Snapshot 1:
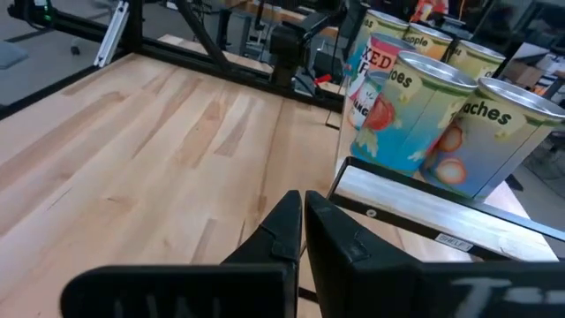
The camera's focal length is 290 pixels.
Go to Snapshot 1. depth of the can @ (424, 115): 22.2 centimetres.
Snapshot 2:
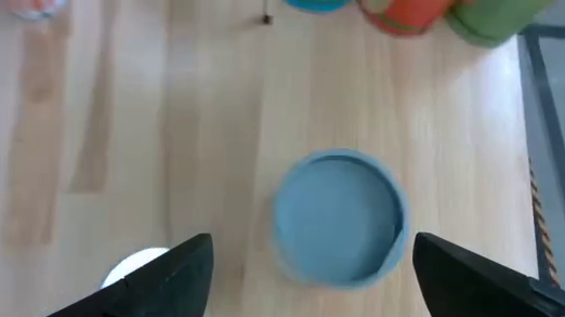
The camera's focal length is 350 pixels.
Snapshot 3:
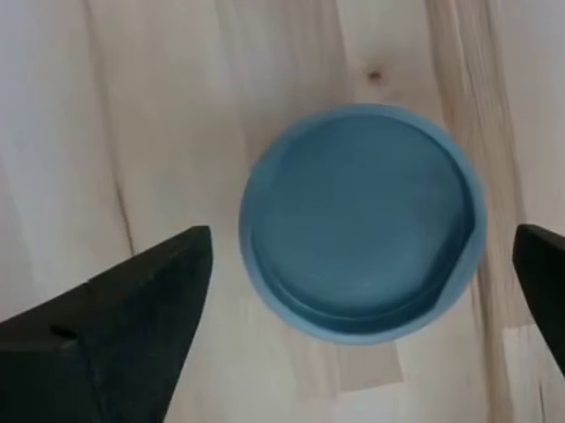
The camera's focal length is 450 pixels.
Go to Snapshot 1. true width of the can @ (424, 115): 5.7 centimetres.
